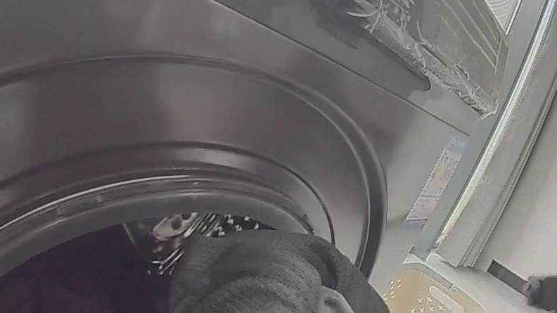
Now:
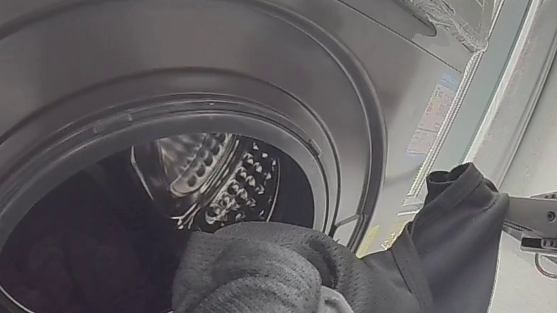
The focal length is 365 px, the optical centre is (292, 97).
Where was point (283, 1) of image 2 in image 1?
[284, 69]
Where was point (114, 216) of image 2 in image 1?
[90, 264]
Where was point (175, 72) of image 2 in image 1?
[154, 148]
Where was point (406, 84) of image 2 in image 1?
[411, 152]
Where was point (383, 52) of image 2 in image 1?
[390, 121]
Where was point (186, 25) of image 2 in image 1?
[168, 97]
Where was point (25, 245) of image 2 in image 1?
out of view
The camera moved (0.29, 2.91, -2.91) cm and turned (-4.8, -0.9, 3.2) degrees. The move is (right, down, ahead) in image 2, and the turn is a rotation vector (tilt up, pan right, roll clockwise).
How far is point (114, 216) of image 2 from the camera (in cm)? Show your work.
In image 1: (90, 264)
Lens distortion: too large to triangulate
Estimated depth ≈ 44.7 cm
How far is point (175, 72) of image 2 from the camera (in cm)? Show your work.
In image 1: (154, 148)
Lens distortion: too large to triangulate
Estimated depth ≈ 20.6 cm
